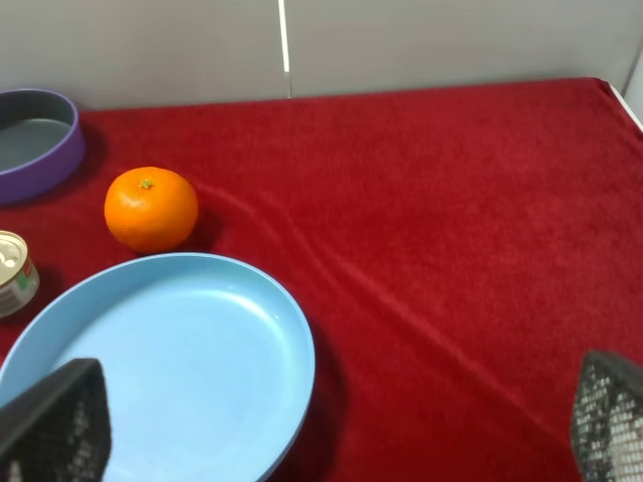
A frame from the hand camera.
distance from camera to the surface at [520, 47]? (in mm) 692 mm.
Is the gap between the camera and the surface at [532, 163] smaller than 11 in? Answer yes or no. No.
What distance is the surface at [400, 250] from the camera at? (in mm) 519 mm.
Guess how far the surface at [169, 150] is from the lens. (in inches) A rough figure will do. 25 in.
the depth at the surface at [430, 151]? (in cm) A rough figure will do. 61 cm.
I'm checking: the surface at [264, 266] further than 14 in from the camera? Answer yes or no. Yes.
